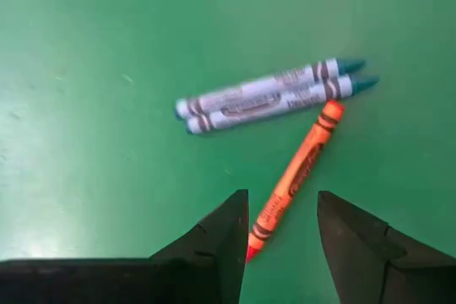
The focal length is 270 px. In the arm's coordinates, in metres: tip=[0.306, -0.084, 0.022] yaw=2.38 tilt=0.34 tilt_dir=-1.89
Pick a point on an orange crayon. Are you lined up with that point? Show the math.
Orange crayon: at (294, 179)
Spot straight below the gripper: (287, 193)
Gap right in the picture ≈ 0.003 m
Gap up in the picture ≈ 0.007 m
Picture right, in the arm's axes = (cos(yaw), sin(yaw)) = (cos(2.38), sin(2.38)) = (-0.724, 0.690)
Picture up, in the arm's axes = (-sin(yaw), cos(yaw)) = (-0.690, -0.724)
Move = gap right × picture right + gap up × picture up = 0.003 × (-0.724, 0.690) + 0.007 × (-0.690, -0.724) = (-0.007, -0.003) m
Goal = tip + move = (0.306, -0.084) + (-0.007, -0.003) = (0.299, -0.087) m
Length of the move = √((-0.007)² + (-0.003)²) = 0.008 m
Lined up (within 0.02 m)? 0.008 < 0.02, so yes
